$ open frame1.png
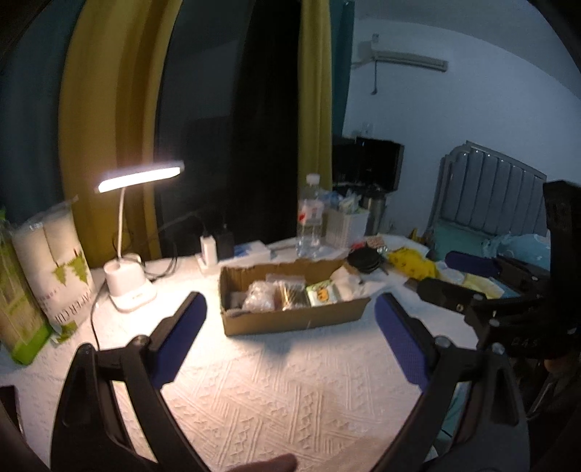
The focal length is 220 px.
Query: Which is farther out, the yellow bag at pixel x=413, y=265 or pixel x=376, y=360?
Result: The yellow bag at pixel x=413, y=265
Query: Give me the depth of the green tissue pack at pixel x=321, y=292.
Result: 38.8 centimeters
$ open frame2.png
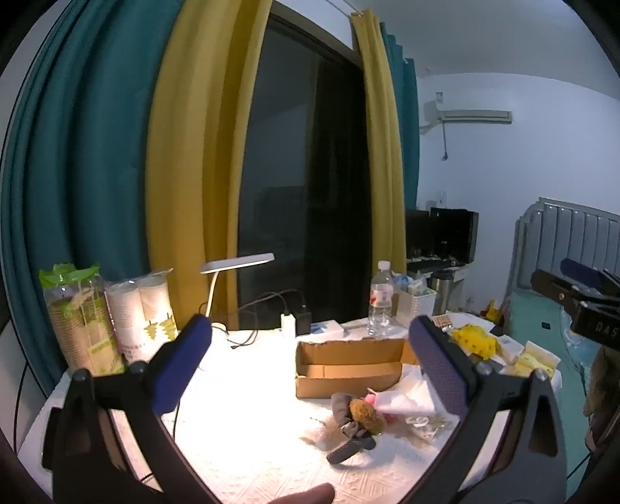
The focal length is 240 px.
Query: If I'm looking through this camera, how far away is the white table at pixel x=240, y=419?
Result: 33.4 centimeters
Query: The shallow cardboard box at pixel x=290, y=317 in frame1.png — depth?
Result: 34.1 centimeters
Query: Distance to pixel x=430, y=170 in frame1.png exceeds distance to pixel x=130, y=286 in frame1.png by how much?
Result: 143.1 centimeters
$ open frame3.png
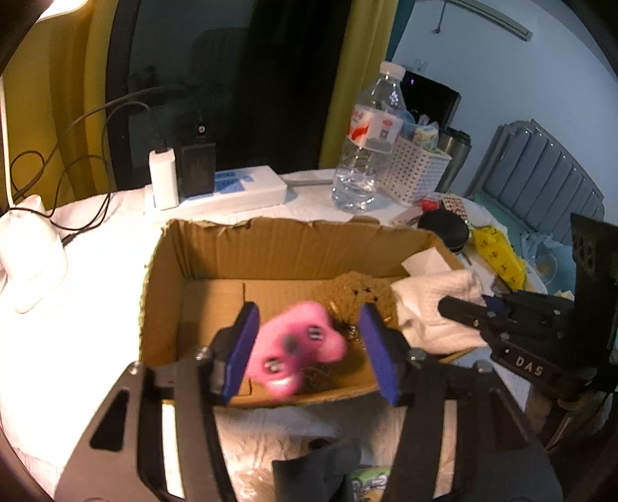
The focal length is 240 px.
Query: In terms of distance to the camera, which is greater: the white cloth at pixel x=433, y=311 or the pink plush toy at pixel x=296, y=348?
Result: The white cloth
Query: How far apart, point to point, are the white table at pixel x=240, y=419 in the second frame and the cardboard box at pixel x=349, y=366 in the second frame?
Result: 27.9 centimeters
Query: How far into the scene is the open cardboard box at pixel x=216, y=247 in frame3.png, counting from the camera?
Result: 18.3 centimeters
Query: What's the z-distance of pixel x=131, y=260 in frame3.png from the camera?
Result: 19.8 centimeters
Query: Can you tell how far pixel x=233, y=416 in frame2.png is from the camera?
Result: 33.7 centimeters
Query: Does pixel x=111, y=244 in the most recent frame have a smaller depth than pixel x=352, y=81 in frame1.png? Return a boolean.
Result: True
